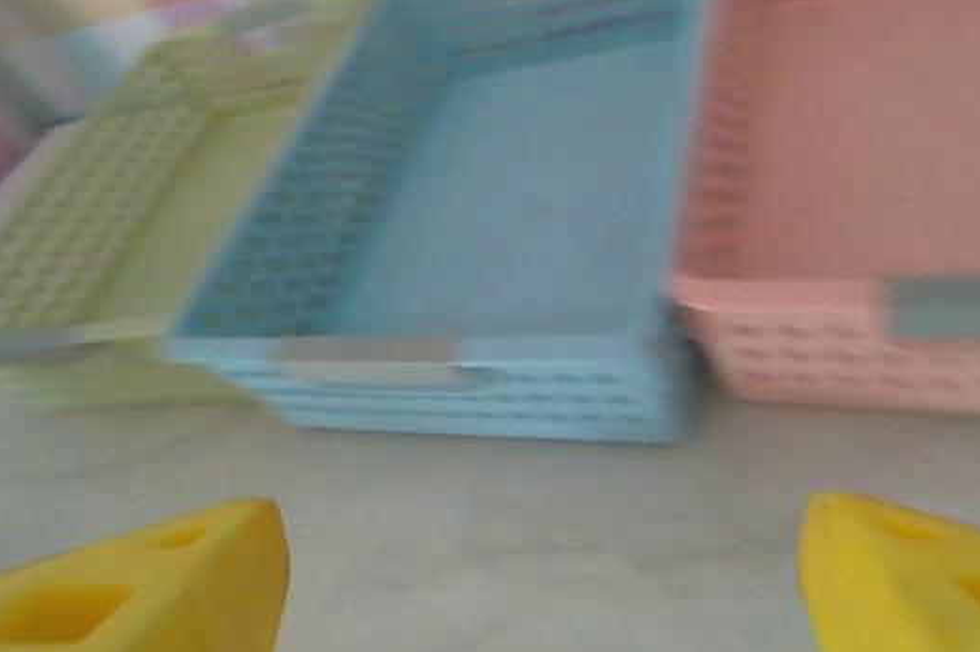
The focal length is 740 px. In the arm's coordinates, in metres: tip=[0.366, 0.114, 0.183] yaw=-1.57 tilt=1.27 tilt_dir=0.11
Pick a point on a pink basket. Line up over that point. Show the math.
Pink basket: at (920, 110)
Where the gripper would land: below the picture
Offset right in the picture: about 0.135 m
Offset up in the picture: about 0.250 m
Picture right, in the arm's axes = (cos(yaw), sin(yaw)) = (cos(-1.57), sin(-1.57)) = (0.001, -1.000)
Picture up, in the arm's axes = (-sin(yaw), cos(yaw)) = (1.000, 0.001)
Move = offset right * picture right + offset up * picture up = 0.135 * (0.001, -1.000) + 0.250 * (1.000, 0.001) = (0.250, -0.135) m
Goal = tip + move = (0.366, 0.114) + (0.250, -0.135) = (0.616, -0.021) m
Length of the move = sqrt(0.250^2 + (-0.135)^2) = 0.284 m
Already lined up (within 0.02 m)? 0.284 >= 0.02, so no
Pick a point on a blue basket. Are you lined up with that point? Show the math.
Blue basket: at (443, 262)
Where the gripper would land: below the picture
Offset right in the picture: about -0.110 m
Offset up in the picture: about 0.238 m
Picture right, in the arm's axes = (cos(yaw), sin(yaw)) = (cos(-1.57), sin(-1.57)) = (0.001, -1.000)
Picture up, in the arm's axes = (-sin(yaw), cos(yaw)) = (1.000, 0.001)
Move = offset right * picture right + offset up * picture up = -0.110 * (0.001, -1.000) + 0.238 * (1.000, 0.001) = (0.238, 0.110) m
Goal = tip + move = (0.366, 0.114) + (0.238, 0.110) = (0.604, 0.224) m
Length of the move = sqrt(0.238^2 + 0.110^2) = 0.262 m
Lined up (within 0.02 m)? 0.262 >= 0.02, so no
